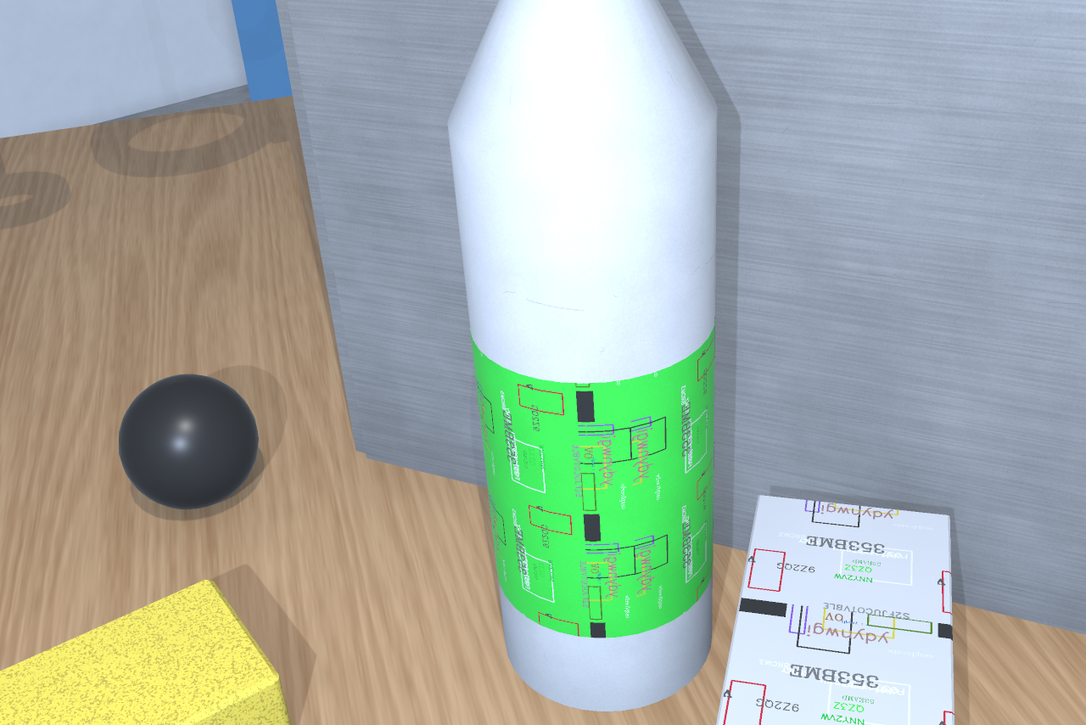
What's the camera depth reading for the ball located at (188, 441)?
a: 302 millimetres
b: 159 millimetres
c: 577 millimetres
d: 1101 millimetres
c
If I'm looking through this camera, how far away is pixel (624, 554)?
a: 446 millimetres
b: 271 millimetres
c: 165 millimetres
a
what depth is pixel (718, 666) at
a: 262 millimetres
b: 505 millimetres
b
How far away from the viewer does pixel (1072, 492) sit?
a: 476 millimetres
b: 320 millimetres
a
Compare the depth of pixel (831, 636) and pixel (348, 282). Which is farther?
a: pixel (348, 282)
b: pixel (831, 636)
a
